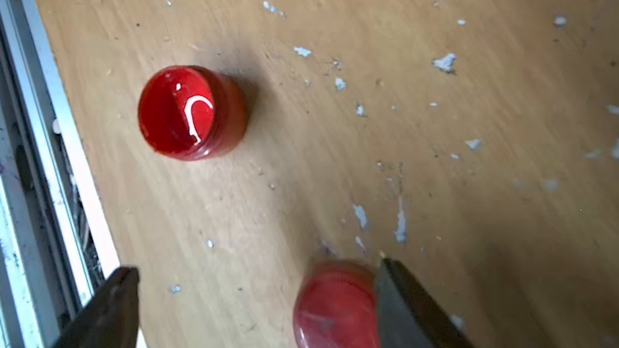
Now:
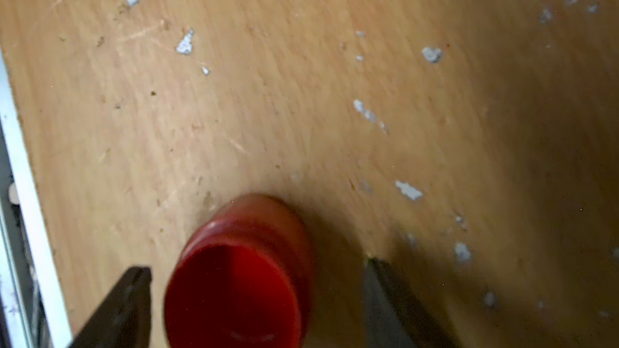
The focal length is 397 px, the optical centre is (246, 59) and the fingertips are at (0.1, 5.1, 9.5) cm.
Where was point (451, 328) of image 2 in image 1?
[337, 133]
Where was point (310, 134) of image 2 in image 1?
[238, 29]
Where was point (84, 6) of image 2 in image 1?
out of view
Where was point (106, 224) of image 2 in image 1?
[114, 114]
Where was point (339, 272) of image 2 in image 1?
[263, 113]
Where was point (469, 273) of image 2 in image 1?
[345, 96]
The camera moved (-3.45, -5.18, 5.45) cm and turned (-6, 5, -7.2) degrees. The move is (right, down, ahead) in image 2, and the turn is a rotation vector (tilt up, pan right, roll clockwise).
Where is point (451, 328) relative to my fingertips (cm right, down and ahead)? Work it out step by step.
In image 1: (337, 133)
Lens distortion: small
With the camera's turn undone = (337, 133) rotated by (6, -5, 7.2) degrees = (293, 98)
Shift in y = 98 − 328 = -230 px
Pixels from centre = 98 − 59 = 39 px
Depth = (focal length × move down − pixels from centre × move ahead) / shift = (397 × (-5.18) − 39 × 5.45) / (-230) = (-2056.46 − 212.55) / (-230) = -2269.01 / (-230) = 9.9 cm
Right of the camera ≈ 5.1 cm
Down from the camera ≈ 6.2 cm
From the fingertips = (right, down, depth) − fingertips = (5.1, 6.2, 9.9) − (0.1, 5.1, 9.5) = (5.0, 1.1, 0.4) cm
Between the fingers? no
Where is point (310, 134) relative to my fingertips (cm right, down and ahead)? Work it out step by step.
In image 1: (238, 29)
Lens distortion: small
With the camera's turn undone = (238, 29) rotated by (6, -5, 7.2) degrees = (209, -16)
Shift in y = -16 − 134 = -150 px
Pixels from centre = -16 − 59 = -75 px
Depth = (focal length × move down − pixels from centre × move ahead) / shift = (397 × (-5.18) − (-75) × 5.45) / (-150) = (-2056.46 − (-408.75)) / (-150) = -1647.71 / (-150) = 11.0 cm
Right of the camera ≈ 1.8 cm
Down from the camera ≈ 1.9 cm
From the fingertips = (right, down, depth) − fingertips = (1.8, 1.9, 11.0) − (0.1, 5.1, 9.5) = (1.7, -3.2, 1.5) cm
Between the fingers? no
